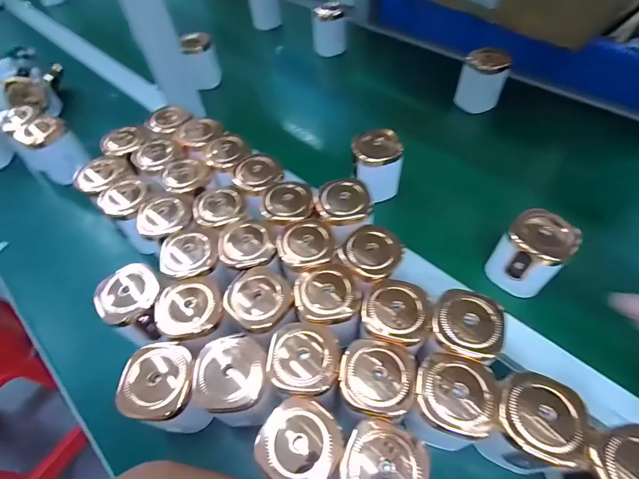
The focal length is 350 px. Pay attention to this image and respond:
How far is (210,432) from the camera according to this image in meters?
0.33

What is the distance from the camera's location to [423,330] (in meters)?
0.28

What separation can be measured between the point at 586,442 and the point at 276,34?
863 millimetres

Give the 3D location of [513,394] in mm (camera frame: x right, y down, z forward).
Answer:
(134, 107, 244)

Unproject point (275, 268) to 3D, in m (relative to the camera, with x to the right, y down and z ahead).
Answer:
(-0.042, 0.028, 0.336)

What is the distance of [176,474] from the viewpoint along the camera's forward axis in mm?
248

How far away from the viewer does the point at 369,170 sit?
41.7cm

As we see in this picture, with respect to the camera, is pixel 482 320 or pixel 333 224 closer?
pixel 482 320

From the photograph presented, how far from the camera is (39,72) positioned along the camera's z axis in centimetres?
60.2

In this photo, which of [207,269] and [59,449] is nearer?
[207,269]

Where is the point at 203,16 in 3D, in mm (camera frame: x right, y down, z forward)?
(-383, -735, 1161)

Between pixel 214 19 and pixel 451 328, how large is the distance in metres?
1.31

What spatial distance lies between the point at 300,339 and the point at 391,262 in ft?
0.35

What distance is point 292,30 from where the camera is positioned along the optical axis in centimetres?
76.9

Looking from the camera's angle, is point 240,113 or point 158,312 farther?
point 240,113

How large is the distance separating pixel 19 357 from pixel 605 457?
0.88 m

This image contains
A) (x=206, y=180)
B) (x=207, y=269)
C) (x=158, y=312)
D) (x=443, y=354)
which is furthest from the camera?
(x=206, y=180)

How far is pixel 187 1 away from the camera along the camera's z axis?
1.11m

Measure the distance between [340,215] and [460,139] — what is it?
365mm

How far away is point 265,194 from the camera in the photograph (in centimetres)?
37.4

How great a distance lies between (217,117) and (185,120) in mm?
259

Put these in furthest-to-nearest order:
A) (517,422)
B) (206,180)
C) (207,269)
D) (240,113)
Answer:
(240,113)
(206,180)
(207,269)
(517,422)

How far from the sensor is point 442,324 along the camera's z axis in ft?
0.91
